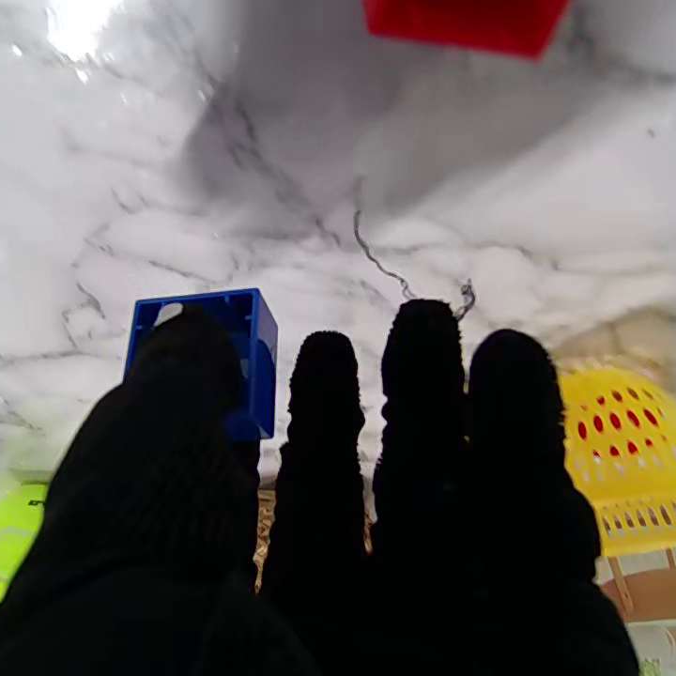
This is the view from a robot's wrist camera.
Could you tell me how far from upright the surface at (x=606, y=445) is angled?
17°
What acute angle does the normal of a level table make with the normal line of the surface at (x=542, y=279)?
0°
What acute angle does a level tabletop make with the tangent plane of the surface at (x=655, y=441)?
70°
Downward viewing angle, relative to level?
32°
